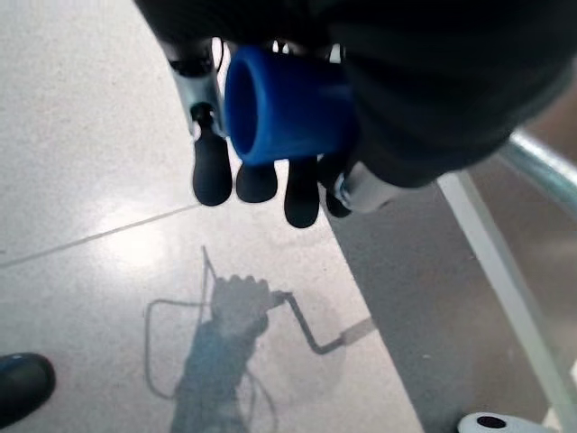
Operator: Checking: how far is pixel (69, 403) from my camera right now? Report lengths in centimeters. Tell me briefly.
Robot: I'd estimate 33.0 centimeters.
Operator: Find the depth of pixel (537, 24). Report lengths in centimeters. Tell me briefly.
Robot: Estimated at 4.4 centimeters.
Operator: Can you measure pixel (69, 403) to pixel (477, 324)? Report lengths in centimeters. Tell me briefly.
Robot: My estimate is 68.4 centimeters.
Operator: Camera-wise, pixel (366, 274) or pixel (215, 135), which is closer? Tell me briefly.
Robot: Should be pixel (215, 135).
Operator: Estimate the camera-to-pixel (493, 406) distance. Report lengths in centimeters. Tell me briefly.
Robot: About 52.3 centimeters.
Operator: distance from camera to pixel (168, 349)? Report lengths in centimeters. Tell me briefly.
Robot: About 37.9 centimeters from the camera.
